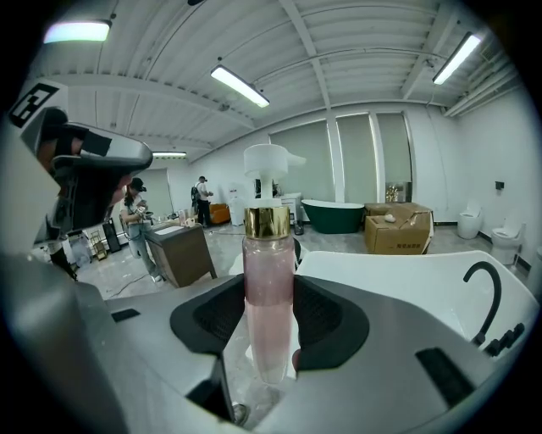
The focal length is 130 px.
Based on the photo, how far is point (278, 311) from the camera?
0.095 meters

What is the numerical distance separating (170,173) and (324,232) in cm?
582.1

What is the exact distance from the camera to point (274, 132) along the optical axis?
2967 mm

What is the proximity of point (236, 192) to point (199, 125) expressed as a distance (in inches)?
81.02

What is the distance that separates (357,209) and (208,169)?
4.687 meters

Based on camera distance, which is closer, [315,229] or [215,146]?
[315,229]

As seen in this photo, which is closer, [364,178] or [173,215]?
[364,178]

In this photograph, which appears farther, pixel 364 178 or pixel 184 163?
pixel 184 163

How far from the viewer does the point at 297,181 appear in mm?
3065

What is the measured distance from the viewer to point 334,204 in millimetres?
2461

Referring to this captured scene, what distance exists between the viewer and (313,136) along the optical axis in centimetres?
262.4

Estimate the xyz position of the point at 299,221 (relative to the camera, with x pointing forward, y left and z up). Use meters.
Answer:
(2.796, -0.617, -0.157)

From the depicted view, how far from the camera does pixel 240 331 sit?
724 mm

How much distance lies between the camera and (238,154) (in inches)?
139.75

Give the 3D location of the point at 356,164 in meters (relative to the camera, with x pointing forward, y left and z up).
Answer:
(2.323, -1.815, 1.076)

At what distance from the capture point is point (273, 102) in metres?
2.154

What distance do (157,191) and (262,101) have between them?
16.245 ft

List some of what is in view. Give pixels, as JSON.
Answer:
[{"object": "clear pink pump bottle", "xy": [268, 280]}]
